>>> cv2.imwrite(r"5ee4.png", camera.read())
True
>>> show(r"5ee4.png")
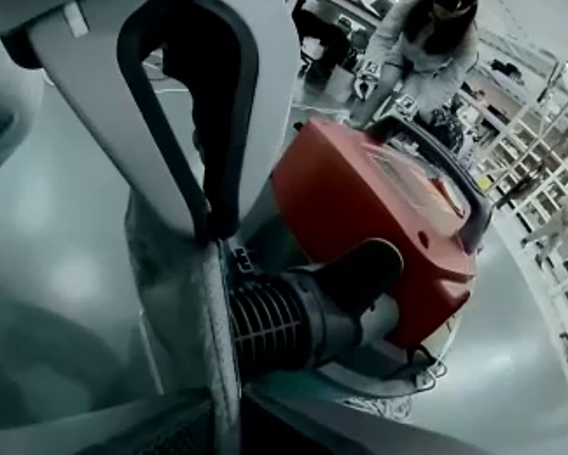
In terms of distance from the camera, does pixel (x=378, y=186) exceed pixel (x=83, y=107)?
yep

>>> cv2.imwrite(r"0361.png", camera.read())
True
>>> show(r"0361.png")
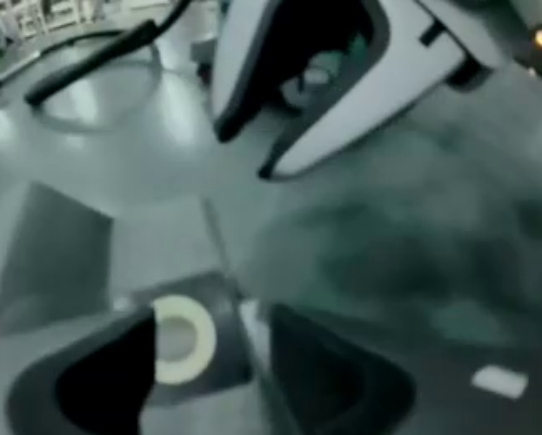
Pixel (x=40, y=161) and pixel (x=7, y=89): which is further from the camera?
pixel (x=7, y=89)

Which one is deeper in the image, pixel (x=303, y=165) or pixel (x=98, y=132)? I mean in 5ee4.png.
pixel (x=303, y=165)

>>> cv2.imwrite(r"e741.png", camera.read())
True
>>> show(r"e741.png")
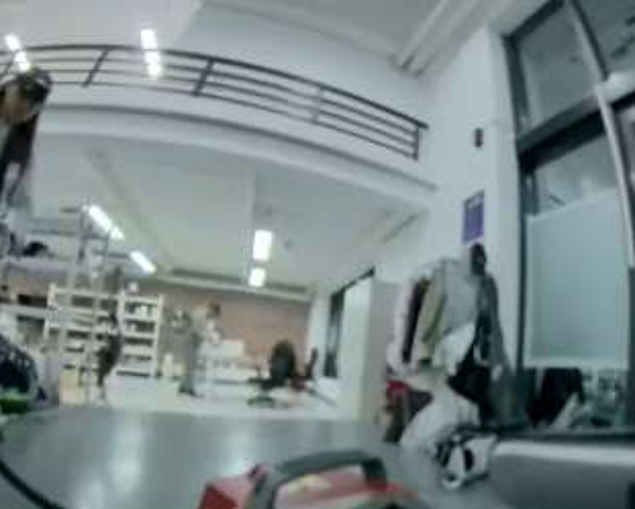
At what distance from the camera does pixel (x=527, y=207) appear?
229.3 centimeters

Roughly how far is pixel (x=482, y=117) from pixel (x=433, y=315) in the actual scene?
187.3 centimeters

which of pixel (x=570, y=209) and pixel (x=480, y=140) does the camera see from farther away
pixel (x=480, y=140)

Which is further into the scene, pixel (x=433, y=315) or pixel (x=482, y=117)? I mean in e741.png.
pixel (x=482, y=117)

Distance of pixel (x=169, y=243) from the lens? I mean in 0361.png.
21.6 centimeters

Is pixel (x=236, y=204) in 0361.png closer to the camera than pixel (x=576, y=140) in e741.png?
yep

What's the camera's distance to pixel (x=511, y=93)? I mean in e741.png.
255.7 centimeters

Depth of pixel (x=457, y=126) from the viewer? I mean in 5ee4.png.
227.5 centimeters

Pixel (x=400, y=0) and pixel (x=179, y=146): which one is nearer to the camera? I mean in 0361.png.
pixel (x=400, y=0)

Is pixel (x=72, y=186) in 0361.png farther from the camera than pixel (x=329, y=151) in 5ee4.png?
yep

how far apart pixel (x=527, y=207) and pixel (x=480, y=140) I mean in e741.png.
72.4 centimeters

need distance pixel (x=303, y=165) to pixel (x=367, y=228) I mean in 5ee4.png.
7.1 centimeters

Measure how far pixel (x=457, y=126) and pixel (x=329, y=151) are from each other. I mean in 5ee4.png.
275.2 centimeters

